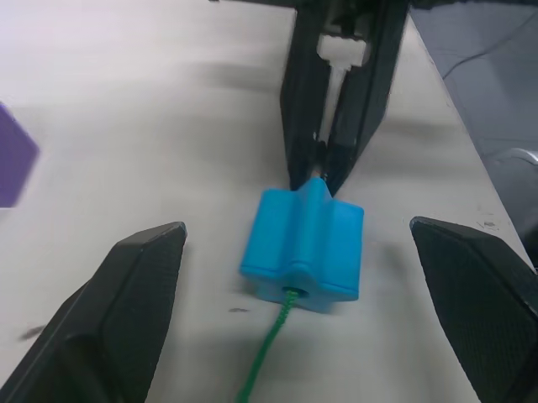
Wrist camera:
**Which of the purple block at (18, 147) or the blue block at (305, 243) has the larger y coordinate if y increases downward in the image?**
The blue block

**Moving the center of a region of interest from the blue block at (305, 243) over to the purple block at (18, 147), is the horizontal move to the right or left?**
Left

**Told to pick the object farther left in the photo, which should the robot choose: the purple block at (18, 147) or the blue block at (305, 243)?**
The purple block

